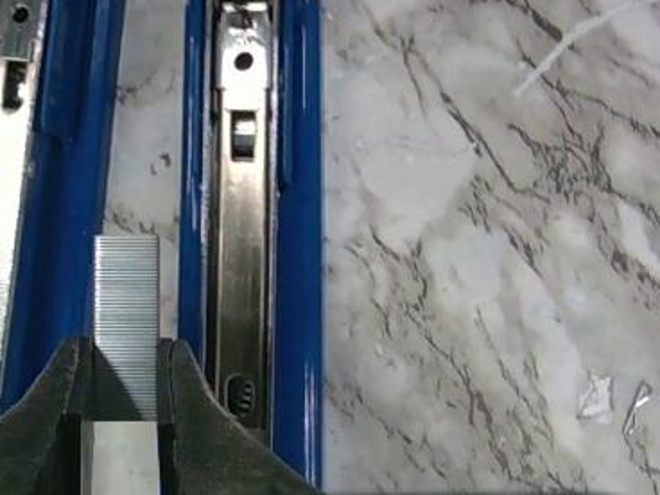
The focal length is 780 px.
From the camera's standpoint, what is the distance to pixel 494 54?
19.0 cm

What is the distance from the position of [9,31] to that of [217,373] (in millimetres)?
89

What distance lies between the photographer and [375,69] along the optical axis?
0.624 ft

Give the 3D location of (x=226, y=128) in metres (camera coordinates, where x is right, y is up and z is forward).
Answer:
(-0.022, 0.025, 0.165)

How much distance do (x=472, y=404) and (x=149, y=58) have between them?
0.374 ft

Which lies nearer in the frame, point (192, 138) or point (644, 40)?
point (192, 138)

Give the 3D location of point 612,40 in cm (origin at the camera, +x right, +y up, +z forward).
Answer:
(6.1, 4.6, 19.0)

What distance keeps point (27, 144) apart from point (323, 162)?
0.229ft

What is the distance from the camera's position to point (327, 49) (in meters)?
0.19

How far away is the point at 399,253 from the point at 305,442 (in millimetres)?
49

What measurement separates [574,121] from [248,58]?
76 millimetres

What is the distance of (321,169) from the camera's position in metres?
0.18

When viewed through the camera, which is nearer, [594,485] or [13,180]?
[13,180]

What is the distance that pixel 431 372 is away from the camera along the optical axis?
19.3 centimetres

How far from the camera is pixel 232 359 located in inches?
6.53

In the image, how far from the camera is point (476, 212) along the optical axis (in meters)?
0.19

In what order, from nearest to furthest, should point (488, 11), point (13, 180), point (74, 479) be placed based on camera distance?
1. point (74, 479)
2. point (13, 180)
3. point (488, 11)

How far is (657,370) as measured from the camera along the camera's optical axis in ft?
0.63

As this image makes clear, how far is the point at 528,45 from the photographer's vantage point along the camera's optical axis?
190 millimetres

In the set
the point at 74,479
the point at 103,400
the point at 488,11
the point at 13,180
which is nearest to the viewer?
the point at 74,479

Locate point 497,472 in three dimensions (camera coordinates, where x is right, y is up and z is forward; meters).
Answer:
(0.038, -0.053, 0.194)

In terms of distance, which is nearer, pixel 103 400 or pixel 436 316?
pixel 103 400

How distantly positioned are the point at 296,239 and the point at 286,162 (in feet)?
0.06
